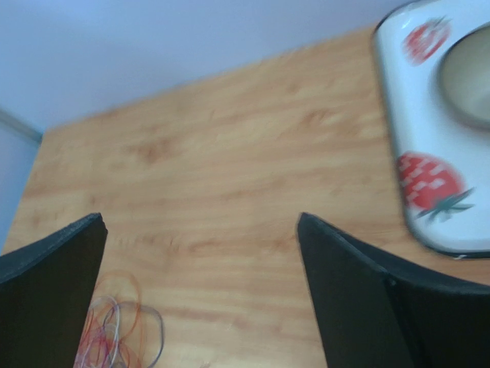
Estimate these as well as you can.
Horizontal centring check: should the strawberry tray located at (x=462, y=167) move left or right, with the camera held still?
Options: left | right
Answer: left
with the bowl located at (x=485, y=70) as reference, is the strawberry tray located at (x=462, y=167) up or down in the image
Options: down | up
Answer: down
So in this frame, is the gripper off to the right or the left of the bowl located at (x=485, y=70)?
Options: left | right
Answer: left
